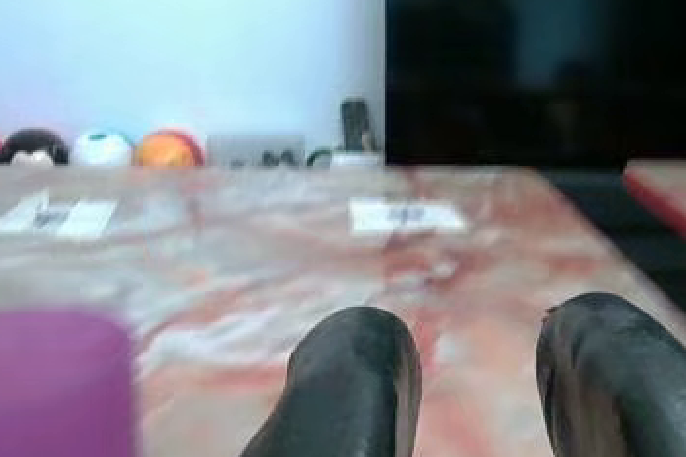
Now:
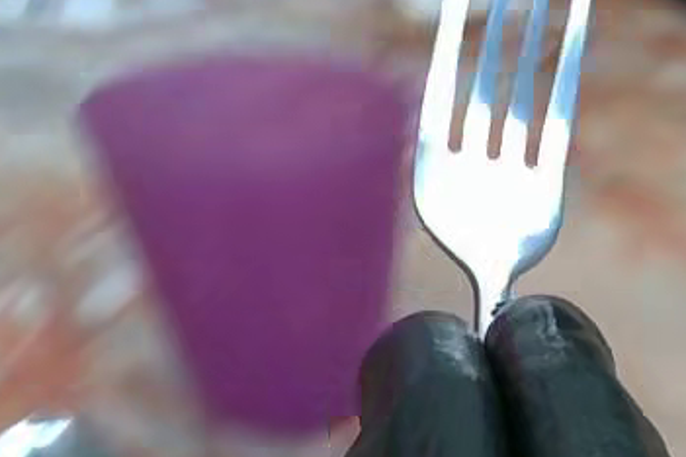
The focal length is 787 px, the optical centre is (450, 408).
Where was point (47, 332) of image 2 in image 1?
out of view
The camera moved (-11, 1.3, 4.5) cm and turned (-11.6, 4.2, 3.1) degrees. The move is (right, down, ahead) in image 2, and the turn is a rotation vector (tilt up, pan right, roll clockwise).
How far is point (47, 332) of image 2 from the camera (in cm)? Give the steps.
In image 1: out of view, so can't triangulate
Estimated depth ≈ 24.8 cm
